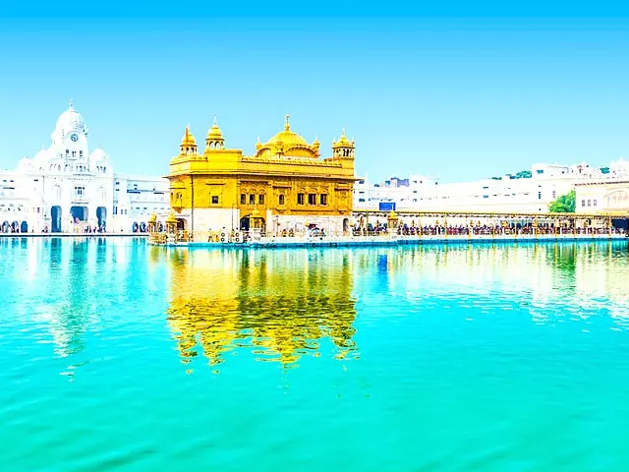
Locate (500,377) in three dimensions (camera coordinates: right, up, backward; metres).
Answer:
(2.84, -2.16, -11.32)

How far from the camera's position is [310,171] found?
59500 millimetres

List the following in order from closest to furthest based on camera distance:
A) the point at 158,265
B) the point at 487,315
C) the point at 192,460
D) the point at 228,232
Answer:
the point at 192,460
the point at 487,315
the point at 158,265
the point at 228,232

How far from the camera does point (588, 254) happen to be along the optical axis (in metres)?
49.4

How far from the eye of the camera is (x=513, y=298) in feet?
70.8

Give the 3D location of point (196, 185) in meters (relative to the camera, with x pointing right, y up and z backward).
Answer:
(-8.97, 3.83, -55.40)

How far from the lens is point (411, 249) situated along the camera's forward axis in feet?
179

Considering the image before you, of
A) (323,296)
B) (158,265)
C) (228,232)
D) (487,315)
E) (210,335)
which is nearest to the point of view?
(210,335)

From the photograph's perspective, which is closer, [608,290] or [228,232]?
[608,290]

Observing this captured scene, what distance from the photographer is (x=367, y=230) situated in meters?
64.1

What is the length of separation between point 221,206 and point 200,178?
2.70 meters

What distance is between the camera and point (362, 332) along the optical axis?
1509 centimetres

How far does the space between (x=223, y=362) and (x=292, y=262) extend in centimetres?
2458

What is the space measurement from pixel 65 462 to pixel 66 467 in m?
0.14

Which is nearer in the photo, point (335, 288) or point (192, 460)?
point (192, 460)

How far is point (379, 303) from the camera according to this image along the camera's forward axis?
20.1m

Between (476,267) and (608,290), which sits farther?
(476,267)

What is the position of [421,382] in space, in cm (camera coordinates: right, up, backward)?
(158, -216, -1094)

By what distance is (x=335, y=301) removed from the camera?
20238 millimetres

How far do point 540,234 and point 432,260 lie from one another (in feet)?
140

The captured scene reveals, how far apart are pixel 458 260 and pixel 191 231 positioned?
22319 mm

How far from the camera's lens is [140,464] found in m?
7.55

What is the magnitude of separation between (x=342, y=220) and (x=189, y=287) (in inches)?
1511
